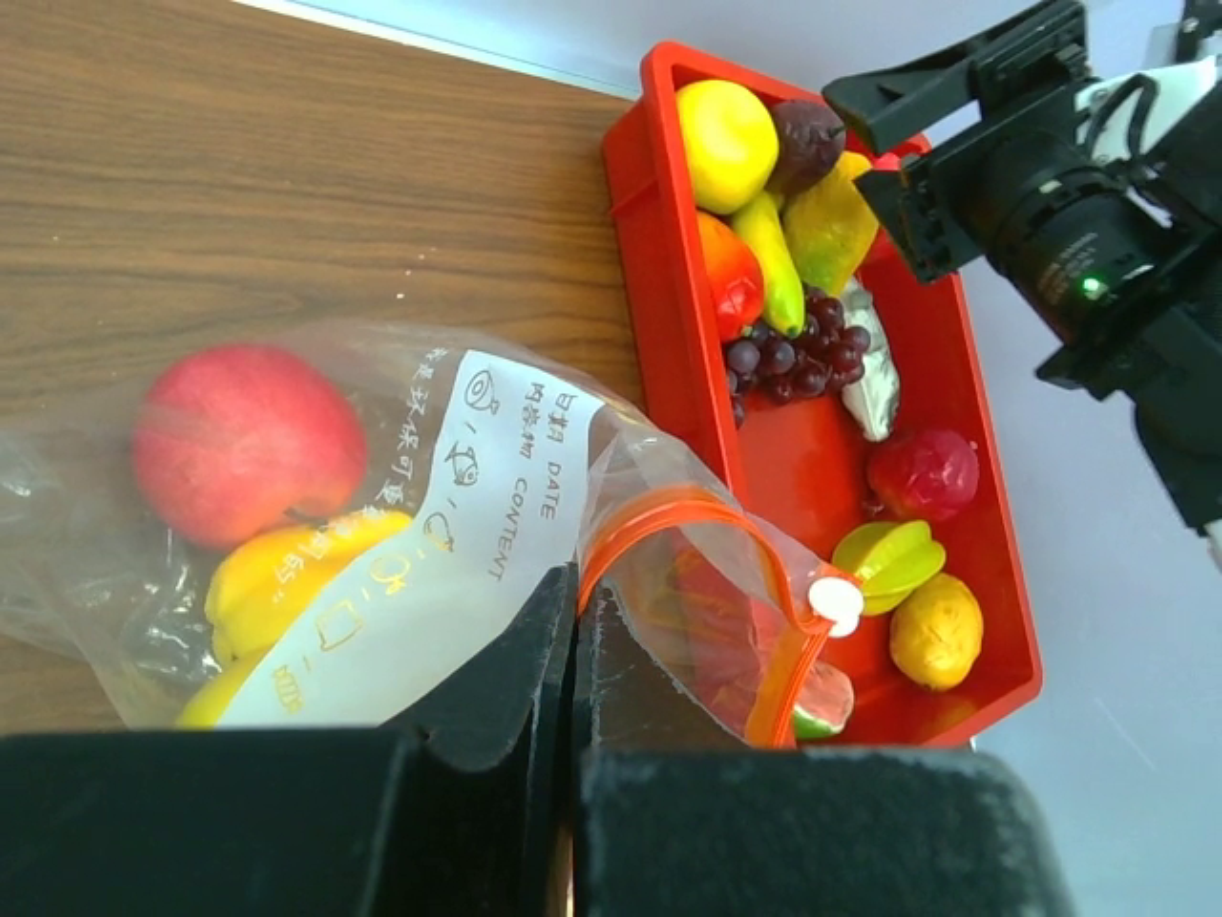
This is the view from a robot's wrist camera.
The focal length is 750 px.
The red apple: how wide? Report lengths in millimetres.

81 millimetres.

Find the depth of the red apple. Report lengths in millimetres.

265 millimetres.

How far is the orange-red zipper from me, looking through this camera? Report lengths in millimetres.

144 millimetres.

